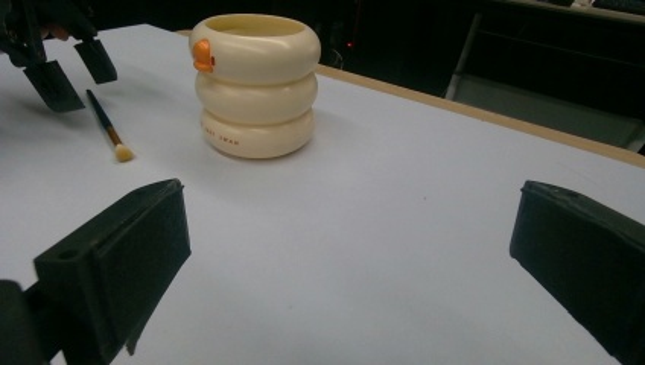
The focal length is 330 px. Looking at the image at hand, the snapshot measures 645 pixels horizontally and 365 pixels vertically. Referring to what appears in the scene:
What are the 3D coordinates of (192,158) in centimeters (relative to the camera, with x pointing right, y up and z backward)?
(-10.9, 1.9, -27.8)

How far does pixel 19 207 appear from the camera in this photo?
21.6 cm

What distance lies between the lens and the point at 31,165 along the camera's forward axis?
0.252 meters

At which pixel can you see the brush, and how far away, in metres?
[107,125], 0.297 metres

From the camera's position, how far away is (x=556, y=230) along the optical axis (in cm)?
7.6

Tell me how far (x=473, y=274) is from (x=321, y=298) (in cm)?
9.6

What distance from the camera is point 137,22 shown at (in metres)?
1.309

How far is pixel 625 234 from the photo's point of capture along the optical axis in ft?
0.205

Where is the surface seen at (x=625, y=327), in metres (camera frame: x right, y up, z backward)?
(0.058, -0.028, -0.063)

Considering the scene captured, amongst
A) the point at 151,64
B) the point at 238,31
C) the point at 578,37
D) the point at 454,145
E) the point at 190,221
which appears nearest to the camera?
the point at 190,221

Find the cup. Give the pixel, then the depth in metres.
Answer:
(253, 84), 0.237 metres

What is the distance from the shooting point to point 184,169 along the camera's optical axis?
26.4 centimetres

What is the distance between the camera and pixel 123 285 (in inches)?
2.45

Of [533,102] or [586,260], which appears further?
[533,102]

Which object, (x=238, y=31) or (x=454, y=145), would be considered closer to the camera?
(x=238, y=31)

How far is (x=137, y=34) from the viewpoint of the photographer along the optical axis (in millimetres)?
546

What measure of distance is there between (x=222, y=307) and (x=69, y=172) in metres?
0.177

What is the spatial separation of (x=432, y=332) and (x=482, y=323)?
0.030 metres

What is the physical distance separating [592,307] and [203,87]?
0.831 ft
